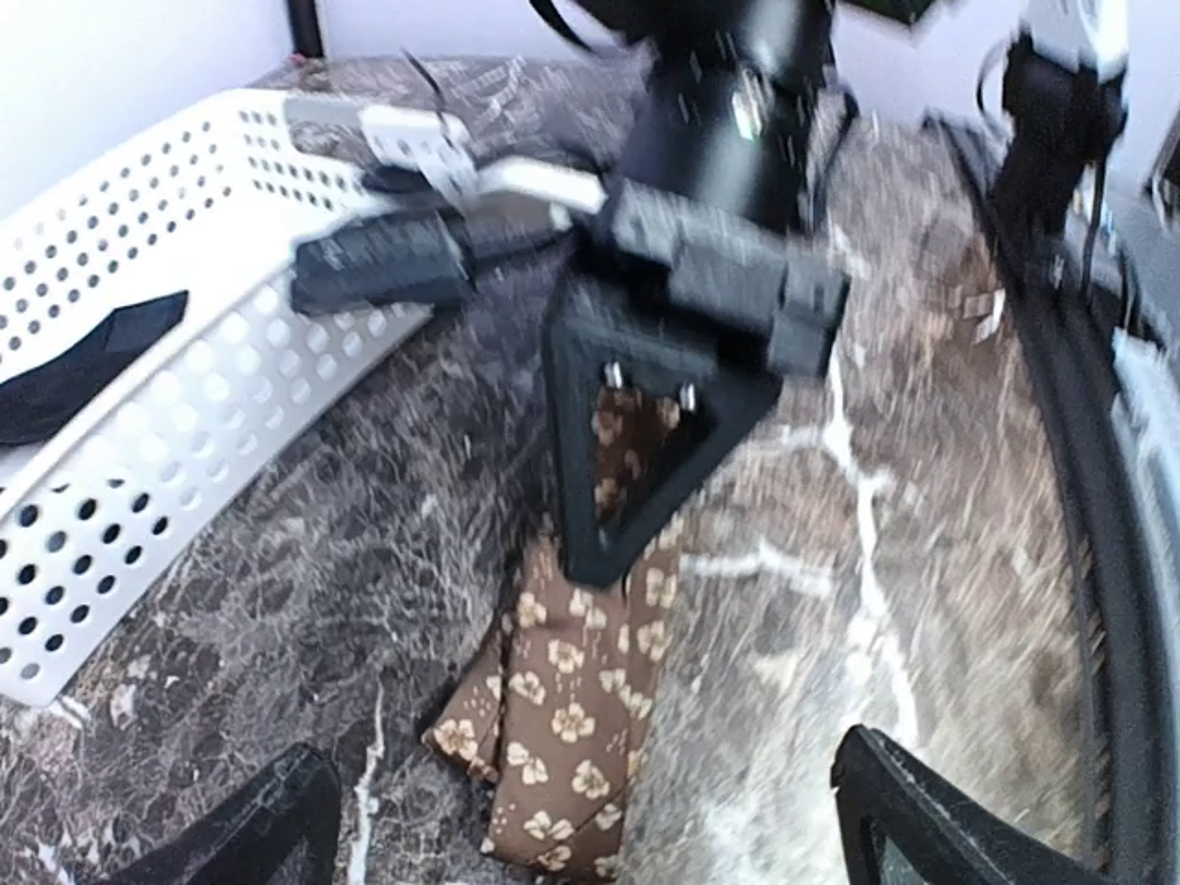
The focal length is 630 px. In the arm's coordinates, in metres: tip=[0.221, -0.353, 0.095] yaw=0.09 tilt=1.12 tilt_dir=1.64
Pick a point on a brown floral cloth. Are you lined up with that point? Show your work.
Brown floral cloth: pixel (546, 718)
Where the gripper would land, going straight down: (580, 820)
Gap right in the image ≈ -0.009 m
Gap up in the image ≈ 0.028 m
Image right, in the arm's axes = (cos(yaw), sin(yaw)) = (cos(0.09), sin(0.09)) = (0.996, 0.090)
Image up, in the arm's axes = (-sin(yaw), cos(yaw)) = (-0.090, 0.996)
Move = gap right × image right + gap up × image up = -0.009 × (0.996, 0.090) + 0.028 × (-0.090, 0.996) = (-0.011, 0.027) m
Goal = tip + move = (0.221, -0.353) + (-0.011, 0.027) = (0.210, -0.326) m
Distance to move = √((-0.011)² + 0.027²) = 0.029 m
Lined up (within 0.02 m)? 0.029 ≥ 0.02, so no
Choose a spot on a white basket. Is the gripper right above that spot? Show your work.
White basket: pixel (198, 207)
Where the gripper would land, going straight down: (580, 820)
Gap right in the image ≈ -0.231 m
Gap up in the image ≈ 0.303 m
Image right, in the arm's axes = (cos(yaw), sin(yaw)) = (cos(0.09), sin(0.09)) = (0.996, 0.090)
Image up, in the arm's axes = (-sin(yaw), cos(yaw)) = (-0.090, 0.996)
Move = gap right × image right + gap up × image up = -0.231 × (0.996, 0.090) + 0.303 × (-0.090, 0.996) = (-0.257, 0.281) m
Goal = tip + move = (0.221, -0.353) + (-0.257, 0.281) = (-0.036, -0.072) m
Distance to move = √((-0.257)² + 0.281²) = 0.381 m
Lined up (within 0.02 m)? 0.381 ≥ 0.02, so no
